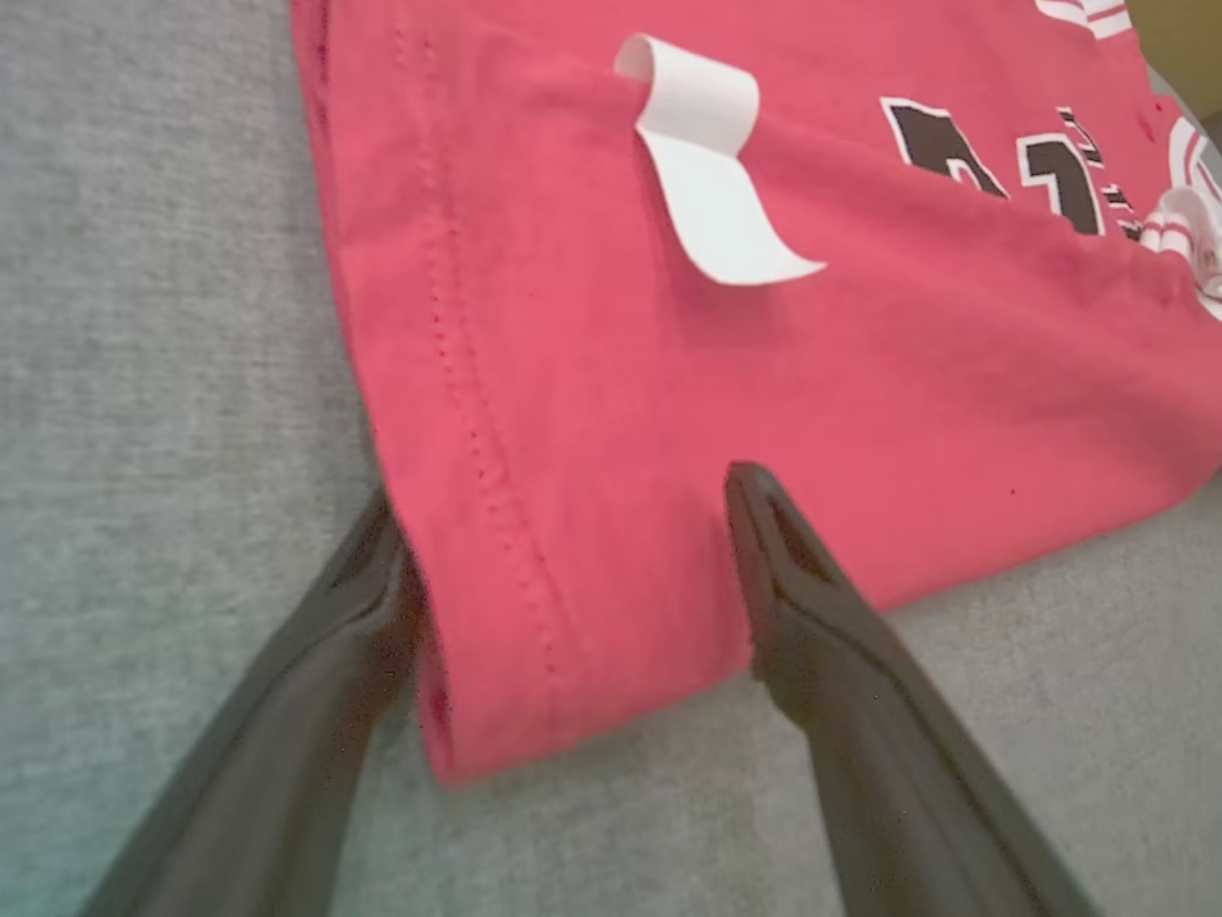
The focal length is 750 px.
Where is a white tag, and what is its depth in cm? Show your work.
Location: (701, 110)
Opposite edges: (674, 47), (762, 284)
Size in the image = √((762 − 674)² + (284 − 47)²) = 253 px
Real size ≈ 4.5 cm
Distance from the camera = focal length × real size / size in the image = 750 × 4.5 / 253 = 13.3 cm
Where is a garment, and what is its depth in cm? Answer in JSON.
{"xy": [992, 384], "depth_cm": 16.7}
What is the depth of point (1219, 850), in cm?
19.8
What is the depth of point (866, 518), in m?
0.138
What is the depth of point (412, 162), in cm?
10.3
